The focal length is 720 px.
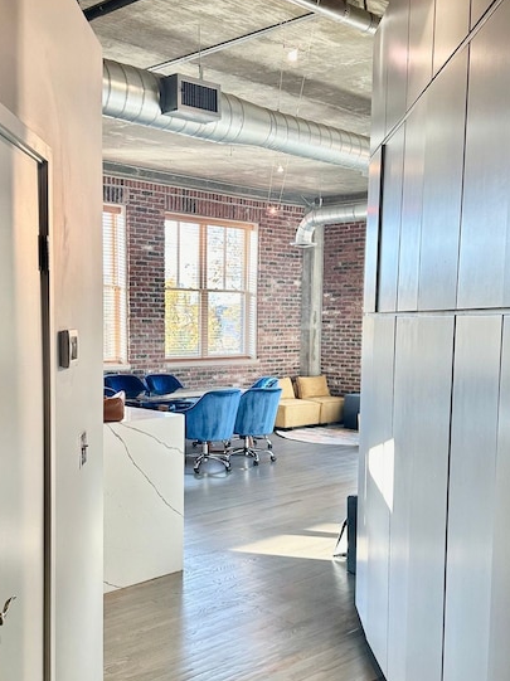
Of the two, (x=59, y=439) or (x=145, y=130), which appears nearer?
(x=59, y=439)

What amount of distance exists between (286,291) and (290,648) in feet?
28.4

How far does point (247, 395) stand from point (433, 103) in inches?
242

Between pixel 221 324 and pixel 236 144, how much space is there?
4.72 meters

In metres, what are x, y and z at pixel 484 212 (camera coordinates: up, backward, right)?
(0.35, -2.06, 0.63)

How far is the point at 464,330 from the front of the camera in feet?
7.26

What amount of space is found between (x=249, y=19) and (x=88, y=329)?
326 cm

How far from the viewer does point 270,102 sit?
23.7 ft

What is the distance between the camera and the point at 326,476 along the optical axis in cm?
779

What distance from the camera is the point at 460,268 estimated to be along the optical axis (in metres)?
2.28

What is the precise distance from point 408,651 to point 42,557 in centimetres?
152

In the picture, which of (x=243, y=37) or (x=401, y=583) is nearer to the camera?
(x=401, y=583)

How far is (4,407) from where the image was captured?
172 centimetres

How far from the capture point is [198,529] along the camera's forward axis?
225 inches

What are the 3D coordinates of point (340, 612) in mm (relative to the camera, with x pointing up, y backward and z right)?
(-1603, -4148, 505)

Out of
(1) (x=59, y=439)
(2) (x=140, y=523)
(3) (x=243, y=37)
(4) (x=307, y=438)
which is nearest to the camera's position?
(1) (x=59, y=439)

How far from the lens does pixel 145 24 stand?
17.1 ft

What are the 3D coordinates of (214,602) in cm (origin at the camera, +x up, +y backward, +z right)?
(-158, -422, -24)

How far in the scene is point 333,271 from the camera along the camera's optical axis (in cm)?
1219

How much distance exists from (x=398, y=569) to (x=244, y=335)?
27.8 feet

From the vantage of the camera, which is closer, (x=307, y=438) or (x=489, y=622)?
(x=489, y=622)

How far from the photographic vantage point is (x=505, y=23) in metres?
1.96

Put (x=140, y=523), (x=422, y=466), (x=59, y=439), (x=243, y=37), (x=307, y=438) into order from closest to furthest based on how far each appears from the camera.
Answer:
(x=59, y=439)
(x=422, y=466)
(x=140, y=523)
(x=243, y=37)
(x=307, y=438)
